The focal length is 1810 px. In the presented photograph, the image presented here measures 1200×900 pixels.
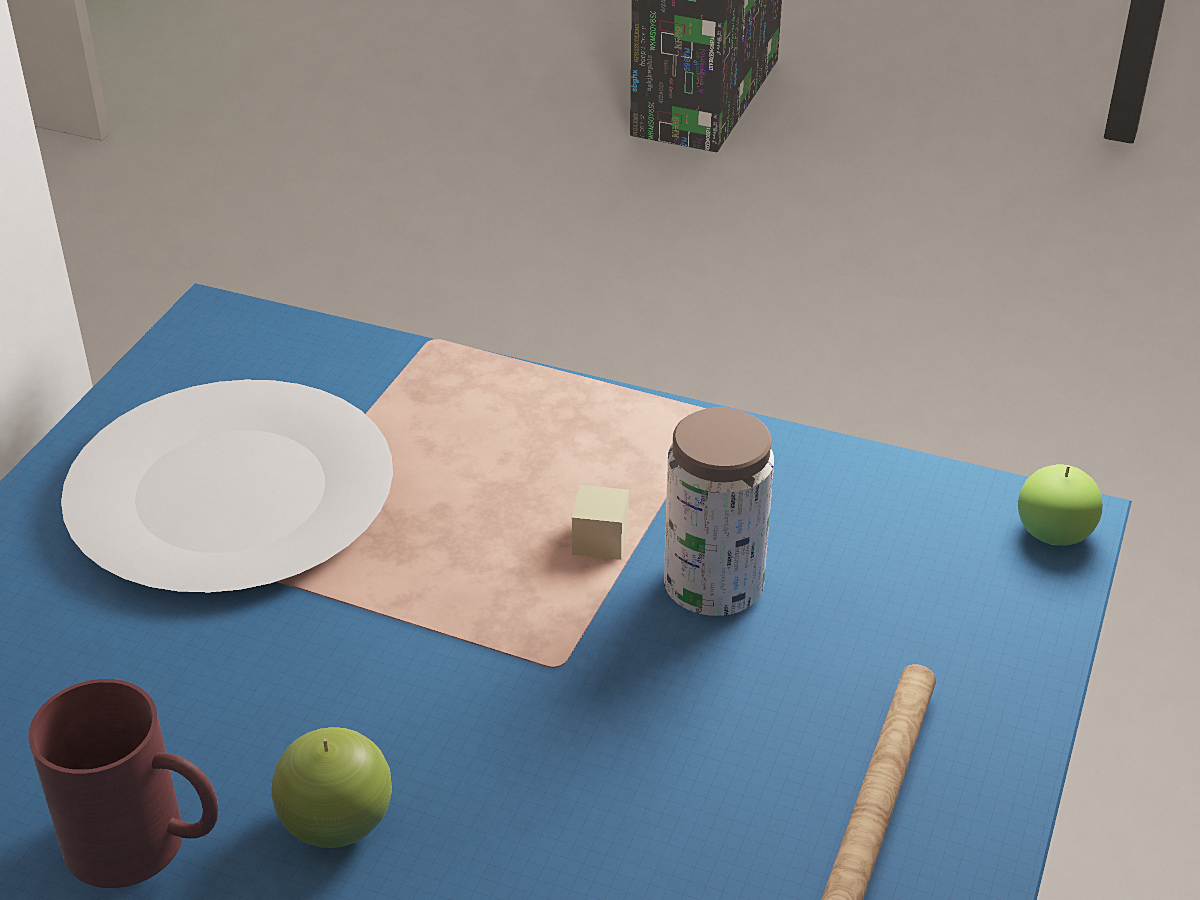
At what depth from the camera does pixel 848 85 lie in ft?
11.99

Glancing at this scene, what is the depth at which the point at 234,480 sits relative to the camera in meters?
1.47

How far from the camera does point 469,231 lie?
3.24 m

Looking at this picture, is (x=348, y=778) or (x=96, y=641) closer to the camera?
(x=348, y=778)

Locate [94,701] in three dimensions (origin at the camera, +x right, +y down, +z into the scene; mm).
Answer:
(-324, 161, 1163)

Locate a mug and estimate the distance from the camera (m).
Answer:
[120,799], 1.118 m

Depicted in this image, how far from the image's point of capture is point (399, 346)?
63.82 inches

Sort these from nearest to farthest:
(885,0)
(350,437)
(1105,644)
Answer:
1. (350,437)
2. (1105,644)
3. (885,0)

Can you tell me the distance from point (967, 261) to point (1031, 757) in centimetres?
201.5

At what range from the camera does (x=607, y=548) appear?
1.40m

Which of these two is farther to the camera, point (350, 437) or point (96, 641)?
point (350, 437)

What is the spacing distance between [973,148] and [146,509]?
2.37m

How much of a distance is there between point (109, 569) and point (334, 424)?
234 millimetres

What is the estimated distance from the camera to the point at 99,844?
3.735 ft

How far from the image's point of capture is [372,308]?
3.05 m

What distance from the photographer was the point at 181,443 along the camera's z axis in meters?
1.51

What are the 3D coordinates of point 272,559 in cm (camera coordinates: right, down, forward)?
(-25.0, 8.4, 138.7)

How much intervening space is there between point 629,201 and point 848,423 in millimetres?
729

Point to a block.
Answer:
(600, 522)
